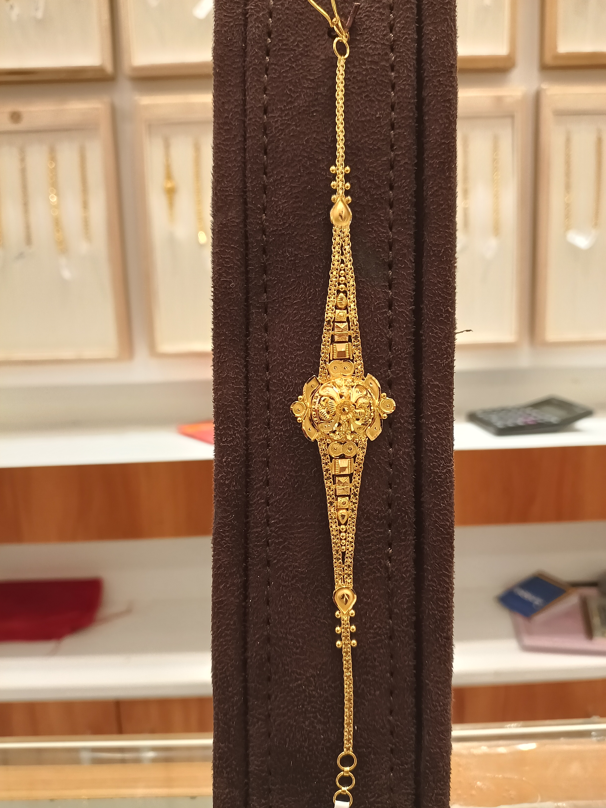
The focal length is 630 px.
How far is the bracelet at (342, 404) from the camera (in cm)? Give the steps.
Opposite edges: (312, 2), (347, 806)
Real size ≈ 19.4 cm
Size in pixels = sqrt((347 - 312)^2 + (806 - 2)^2) = 805 px
Distance from the camera = focal length * real size / size in pixels = 630 * 19.4 / 805 = 15.2 cm
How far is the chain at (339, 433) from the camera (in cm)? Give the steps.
Opposite edges: (334, 0), (334, 806)
Real size ≈ 19.5 cm
Size in pixels = 806 - 0 = 806 px
Distance from the camera = focal length * real size / size in pixels = 630 * 19.5 / 806 = 15.2 cm
